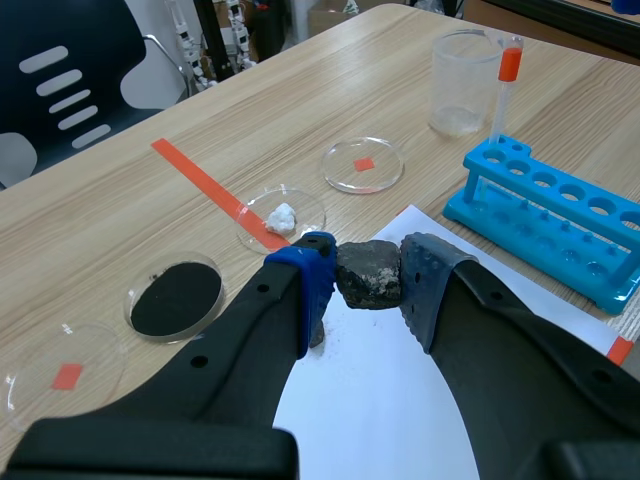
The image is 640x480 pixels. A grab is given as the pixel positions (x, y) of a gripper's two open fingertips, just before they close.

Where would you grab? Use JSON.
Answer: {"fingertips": [[265, 215], [304, 230]]}

